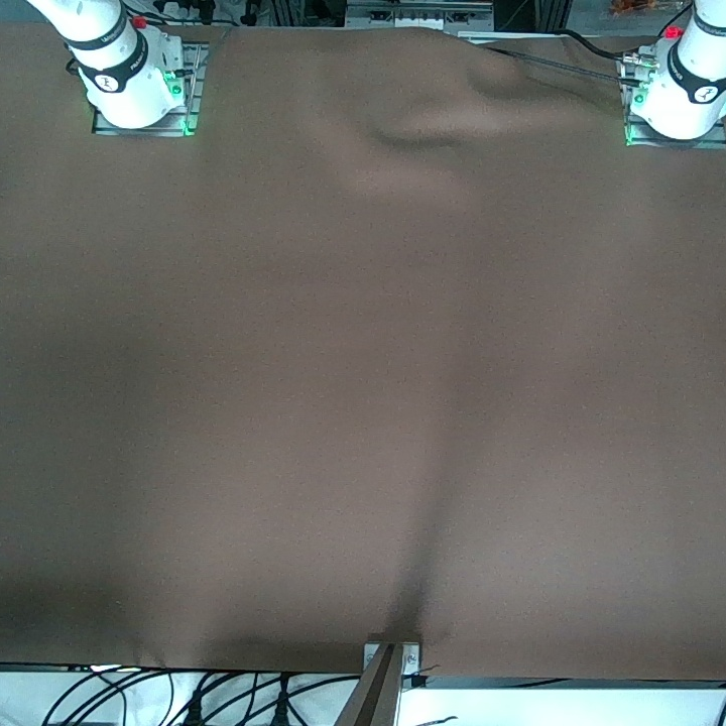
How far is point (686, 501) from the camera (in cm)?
103.5
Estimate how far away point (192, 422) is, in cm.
107.3
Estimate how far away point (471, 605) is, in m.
0.984
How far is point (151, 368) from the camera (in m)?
1.102
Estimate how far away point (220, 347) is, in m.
1.113
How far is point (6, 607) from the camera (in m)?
0.980
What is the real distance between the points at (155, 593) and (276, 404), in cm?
33.5
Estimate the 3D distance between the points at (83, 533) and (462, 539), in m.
0.587
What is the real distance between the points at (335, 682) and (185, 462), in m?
0.405
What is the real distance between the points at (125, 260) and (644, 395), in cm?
92.7
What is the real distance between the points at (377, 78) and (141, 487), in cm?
87.0
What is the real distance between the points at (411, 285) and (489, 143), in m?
0.326
